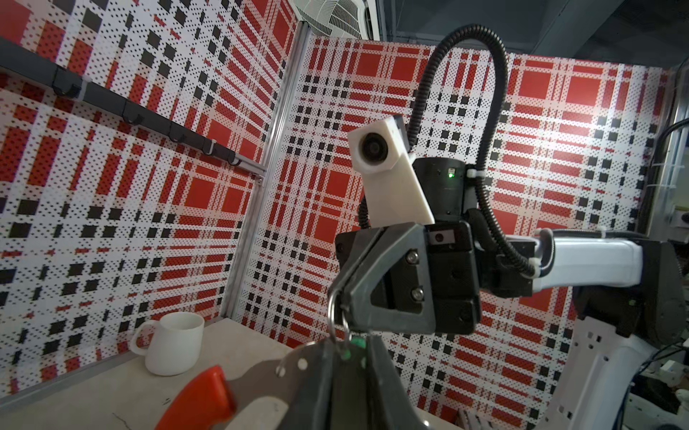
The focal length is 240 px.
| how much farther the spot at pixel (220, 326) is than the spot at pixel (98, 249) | 0.245 meters |
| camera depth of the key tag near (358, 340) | 0.086 meters |
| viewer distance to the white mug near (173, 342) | 0.478 meters |
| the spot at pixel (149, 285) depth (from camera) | 0.568 meters |
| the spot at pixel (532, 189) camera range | 0.632 meters |
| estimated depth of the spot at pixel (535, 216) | 0.626 meters |
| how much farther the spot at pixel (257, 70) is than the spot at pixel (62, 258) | 0.278 meters |
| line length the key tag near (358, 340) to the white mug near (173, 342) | 0.561 meters |
